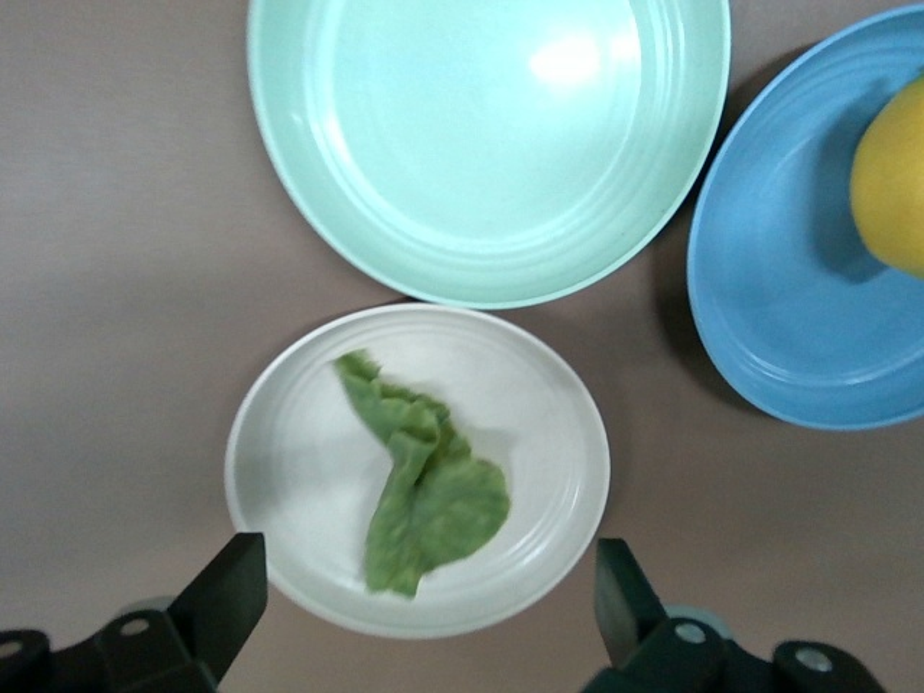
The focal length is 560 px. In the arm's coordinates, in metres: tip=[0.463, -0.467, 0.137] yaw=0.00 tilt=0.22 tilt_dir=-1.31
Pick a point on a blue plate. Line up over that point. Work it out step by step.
Blue plate: pixel (810, 325)
Where the gripper would land: (431, 394)
Gap right in the image: about 0.206 m
Gap up in the image: about 0.030 m
Image right, in the arm's axes = (cos(yaw), sin(yaw)) = (cos(0.00), sin(0.00)) = (1.000, 0.000)
Image up, in the arm's axes = (-sin(yaw), cos(yaw)) = (0.000, 1.000)
Move = gap right * image right + gap up * image up = 0.206 * (1.000, 0.000) + 0.030 * (0.000, 1.000) = (0.206, 0.030) m
New position = tip + move = (0.463, -0.467) + (0.206, 0.030) = (0.669, -0.437) m
Distance to move = sqrt(0.206^2 + 0.030^2) = 0.208 m
Lined up to begin with (within 0.02 m)? 0.208 >= 0.02, so no
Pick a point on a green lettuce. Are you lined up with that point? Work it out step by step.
Green lettuce: pixel (443, 504)
Where the gripper would land: (431, 394)
Gap right in the image: about 0.005 m
Gap up in the image: about -0.060 m
Image right, in the arm's axes = (cos(yaw), sin(yaw)) = (cos(0.00), sin(0.00)) = (1.000, 0.000)
Image up, in the arm's axes = (-sin(yaw), cos(yaw)) = (0.000, 1.000)
Move = gap right * image right + gap up * image up = 0.005 * (1.000, 0.000) + (-0.060) * (0.000, 1.000) = (0.005, -0.060) m
New position = tip + move = (0.463, -0.467) + (0.005, -0.060) = (0.468, -0.527) m
Distance to move = sqrt(0.005^2 + (-0.060)^2) = 0.060 m
Lined up (within 0.02 m)? 0.060 >= 0.02, so no
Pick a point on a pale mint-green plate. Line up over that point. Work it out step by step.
Pale mint-green plate: pixel (485, 152)
Where the gripper would land: (431, 394)
Gap right in the image: about 0.029 m
Gap up in the image: about 0.120 m
Image right, in the arm's axes = (cos(yaw), sin(yaw)) = (cos(0.00), sin(0.00)) = (1.000, 0.000)
Image up, in the arm's axes = (-sin(yaw), cos(yaw)) = (0.000, 1.000)
Move = gap right * image right + gap up * image up = 0.029 * (1.000, 0.000) + 0.120 * (0.000, 1.000) = (0.029, 0.120) m
New position = tip + move = (0.463, -0.467) + (0.029, 0.120) = (0.492, -0.347) m
Distance to move = sqrt(0.029^2 + 0.120^2) = 0.123 m
Lined up to begin with (within 0.02 m)? 0.123 >= 0.02, so no
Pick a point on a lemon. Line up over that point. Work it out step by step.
Lemon: pixel (887, 173)
Where the gripper would land: (431, 394)
Gap right in the image: about 0.194 m
Gap up in the image: about 0.108 m
Image right, in the arm's axes = (cos(yaw), sin(yaw)) = (cos(0.00), sin(0.00)) = (1.000, 0.000)
Image up, in the arm's axes = (-sin(yaw), cos(yaw)) = (0.000, 1.000)
Move = gap right * image right + gap up * image up = 0.194 * (1.000, 0.000) + 0.108 * (0.000, 1.000) = (0.194, 0.108) m
New position = tip + move = (0.463, -0.467) + (0.194, 0.108) = (0.657, -0.359) m
Distance to move = sqrt(0.194^2 + 0.108^2) = 0.222 m
Lined up to begin with (within 0.02 m)? 0.222 >= 0.02, so no
